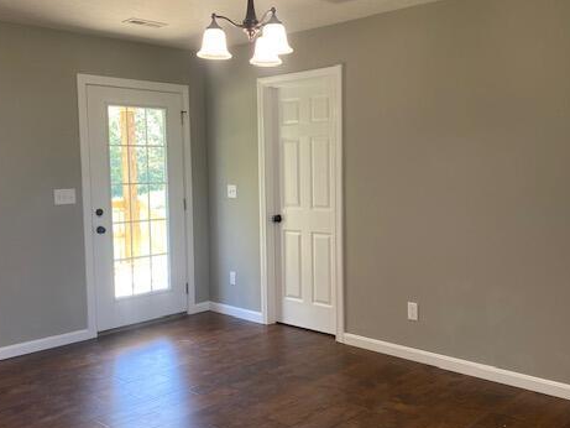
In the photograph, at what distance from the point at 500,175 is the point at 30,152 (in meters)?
3.41

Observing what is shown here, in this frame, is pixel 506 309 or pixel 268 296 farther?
pixel 268 296

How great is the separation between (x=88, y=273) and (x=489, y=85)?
342 centimetres

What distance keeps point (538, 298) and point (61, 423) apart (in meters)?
2.89

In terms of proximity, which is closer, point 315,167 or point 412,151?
point 412,151

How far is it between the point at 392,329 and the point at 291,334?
97 cm

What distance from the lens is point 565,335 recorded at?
3.46 m

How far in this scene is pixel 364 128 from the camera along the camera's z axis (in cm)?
440

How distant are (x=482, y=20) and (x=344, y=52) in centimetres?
111

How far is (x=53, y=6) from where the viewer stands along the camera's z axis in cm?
394

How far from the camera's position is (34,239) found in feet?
15.0

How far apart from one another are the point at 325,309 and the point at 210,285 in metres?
1.41

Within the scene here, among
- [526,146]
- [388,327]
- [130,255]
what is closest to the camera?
[526,146]

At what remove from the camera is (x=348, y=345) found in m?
4.59

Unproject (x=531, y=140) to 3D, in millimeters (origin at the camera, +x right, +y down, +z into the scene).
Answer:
(1492, -446, 3528)

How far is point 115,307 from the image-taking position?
5.12 metres

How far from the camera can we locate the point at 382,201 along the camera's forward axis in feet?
14.2

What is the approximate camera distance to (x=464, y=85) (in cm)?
382

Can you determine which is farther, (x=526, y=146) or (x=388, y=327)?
(x=388, y=327)

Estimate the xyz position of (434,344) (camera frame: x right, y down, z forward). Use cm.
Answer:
(105, 92, 409)

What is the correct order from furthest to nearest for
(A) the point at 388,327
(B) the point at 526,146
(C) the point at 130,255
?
(C) the point at 130,255 > (A) the point at 388,327 > (B) the point at 526,146

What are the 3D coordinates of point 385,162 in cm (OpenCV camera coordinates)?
(73, -38, 429)

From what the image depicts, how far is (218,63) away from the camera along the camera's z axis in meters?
5.51
